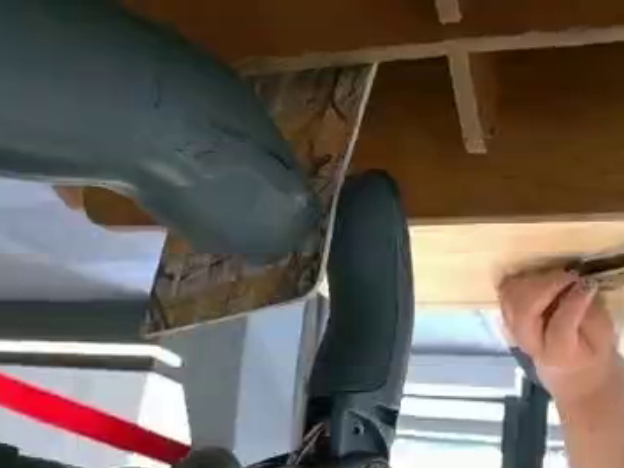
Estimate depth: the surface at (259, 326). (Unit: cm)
The depth is 137.0 centimeters.
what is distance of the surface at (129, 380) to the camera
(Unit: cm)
About 329.8 centimeters from the camera.
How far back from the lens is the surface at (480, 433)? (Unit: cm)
I'd say 376.7 centimeters.
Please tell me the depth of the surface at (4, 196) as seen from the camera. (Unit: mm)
2613 millimeters.
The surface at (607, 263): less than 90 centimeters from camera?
Yes.
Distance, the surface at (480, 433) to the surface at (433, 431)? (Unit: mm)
They're about 248 millimeters apart.
